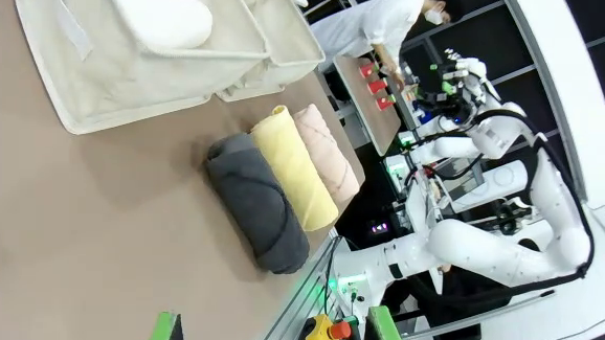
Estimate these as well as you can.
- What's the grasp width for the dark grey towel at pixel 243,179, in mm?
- 76mm
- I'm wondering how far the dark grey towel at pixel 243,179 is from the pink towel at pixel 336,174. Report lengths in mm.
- 348mm
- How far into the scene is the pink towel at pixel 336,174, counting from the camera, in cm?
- 79.0cm
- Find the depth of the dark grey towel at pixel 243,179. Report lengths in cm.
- 49.3cm
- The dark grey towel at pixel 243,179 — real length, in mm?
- 204mm
